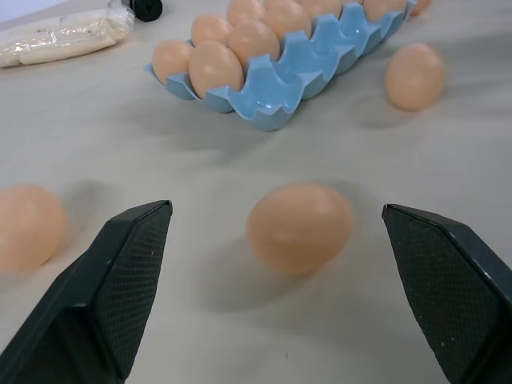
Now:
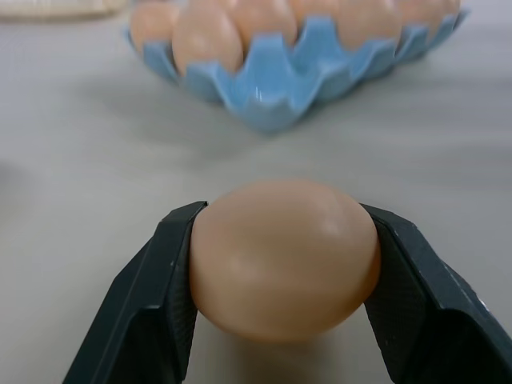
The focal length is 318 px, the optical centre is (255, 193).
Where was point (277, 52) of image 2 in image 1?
[268, 69]
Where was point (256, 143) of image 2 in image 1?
[263, 139]
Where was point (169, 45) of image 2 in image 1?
[187, 75]
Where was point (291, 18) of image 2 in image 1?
[274, 38]
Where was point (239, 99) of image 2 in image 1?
[246, 109]
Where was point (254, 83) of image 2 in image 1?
[255, 96]
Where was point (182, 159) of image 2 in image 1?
[213, 159]
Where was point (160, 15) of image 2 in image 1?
[175, 54]
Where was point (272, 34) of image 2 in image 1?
[262, 55]
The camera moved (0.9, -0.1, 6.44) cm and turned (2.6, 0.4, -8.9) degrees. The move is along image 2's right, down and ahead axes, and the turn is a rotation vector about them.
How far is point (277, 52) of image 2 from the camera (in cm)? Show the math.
In image 1: (268, 69)
Lens distortion: small
Without the rotation = (268, 69) rotated by (-2.6, -0.4, 8.9) degrees = (283, 89)
Disparity in y = 89 - 52 = 37 px
Pixels from centre = 89 - 193 = -104 px
Depth = (focal length * move down - pixels from centre * move ahead) / disparity = (318 * (-0.1) - (-104) * 6.44) / 37 = (-31.8 - (-669.76)) / 37 = 637.96 / 37 = 17.2 cm
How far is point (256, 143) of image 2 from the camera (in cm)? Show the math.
In image 1: (263, 139)
Lens distortion: small
Without the rotation = (263, 139) rotated by (-2.6, -0.4, 8.9) degrees = (268, 155)
Disparity in x = 268 - 256 = 12 px
Pixels from centre = 268 - 255 = 13 px
Depth = (focal length * move right - pixels from centre * move ahead) / disparity = (318 * 0.9 - 13 * 6.44) / 12 = (286.2 - 83.72) / 12 = 202.48 / 12 = 16.9 cm
